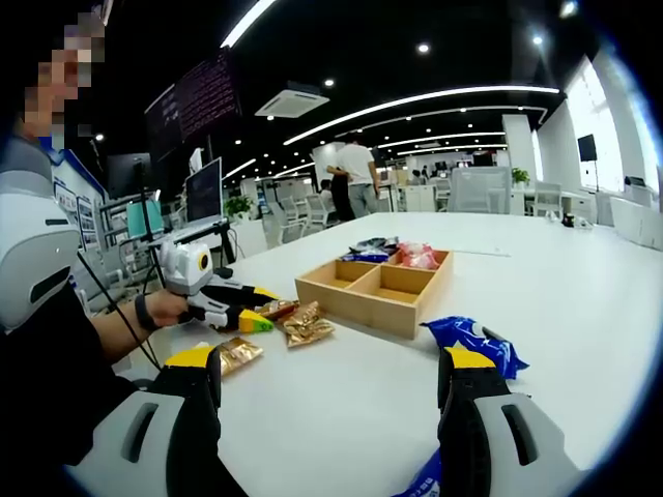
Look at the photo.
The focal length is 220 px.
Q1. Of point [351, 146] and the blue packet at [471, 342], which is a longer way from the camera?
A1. Point [351, 146].

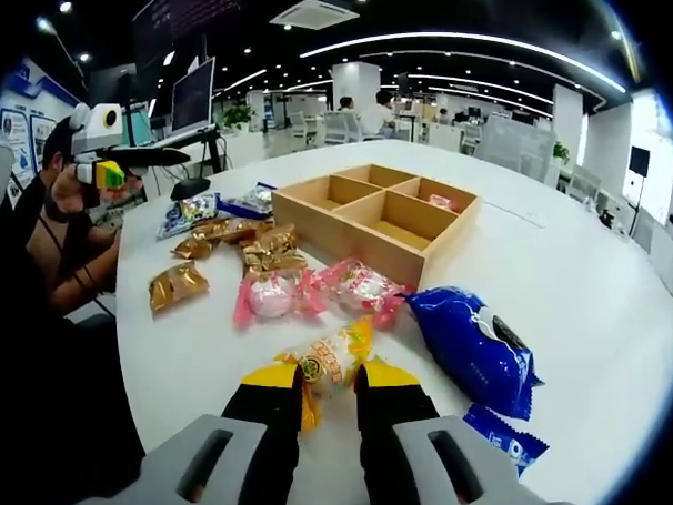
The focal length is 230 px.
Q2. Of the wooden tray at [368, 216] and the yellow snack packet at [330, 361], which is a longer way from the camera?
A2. The wooden tray.

